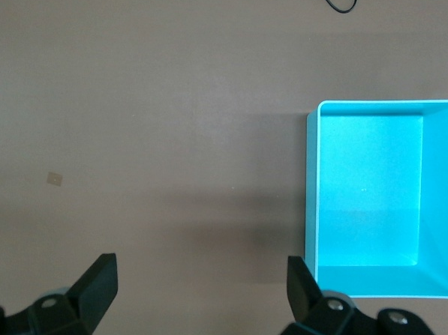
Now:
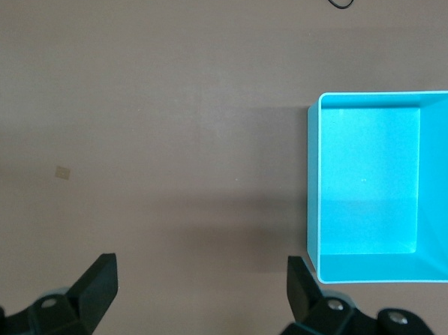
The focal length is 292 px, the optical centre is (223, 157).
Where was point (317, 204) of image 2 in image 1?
[315, 216]
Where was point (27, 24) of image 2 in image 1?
[19, 26]
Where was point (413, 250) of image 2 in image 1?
[415, 263]
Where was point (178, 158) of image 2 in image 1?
[173, 165]
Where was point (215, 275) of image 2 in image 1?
[210, 285]
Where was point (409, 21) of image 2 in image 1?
[412, 26]
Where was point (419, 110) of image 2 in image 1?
[421, 118]
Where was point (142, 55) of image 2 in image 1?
[137, 59]
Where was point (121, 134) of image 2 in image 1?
[115, 140]
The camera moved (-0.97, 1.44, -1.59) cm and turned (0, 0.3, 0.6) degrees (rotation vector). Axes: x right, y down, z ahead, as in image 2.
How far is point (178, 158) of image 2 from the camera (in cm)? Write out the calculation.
In image 1: (173, 165)
Lens distortion: small
Without the rotation = (173, 165) rotated by (0, -0.3, -0.6) degrees = (172, 166)
Parallax in y = 166 - 158 = 8 px, too small to triangulate
Estimated depth: about 58.3 cm
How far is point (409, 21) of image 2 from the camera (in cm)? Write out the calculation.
In image 1: (412, 26)
Lens distortion: small
Without the rotation = (412, 26) rotated by (0, -0.3, -0.6) degrees = (408, 24)
Parallax in y = 24 - 21 = 3 px, too small to triangulate
Estimated depth: about 56.1 cm
